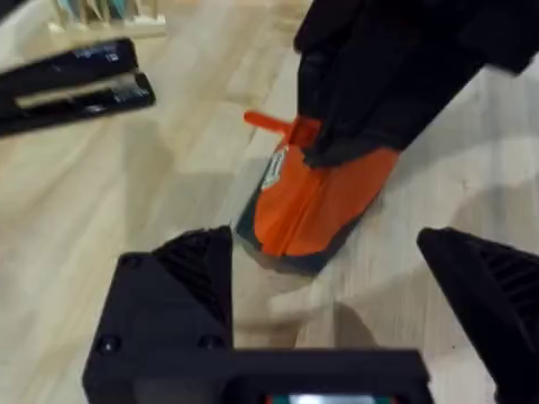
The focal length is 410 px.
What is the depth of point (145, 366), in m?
0.096
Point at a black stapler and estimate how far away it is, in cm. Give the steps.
Pixel: (85, 83)
Endpoints: (40, 61), (53, 124)
Apparent size = sqrt((53 - 40)^2 + (124 - 61)^2) = 64 px
Actual size ≈ 5.6 cm
Distance = focal length * actual size / apparent size = 410 * 5.6 / 64 = 35.9 cm
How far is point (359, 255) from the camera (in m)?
0.341
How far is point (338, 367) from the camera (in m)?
0.088
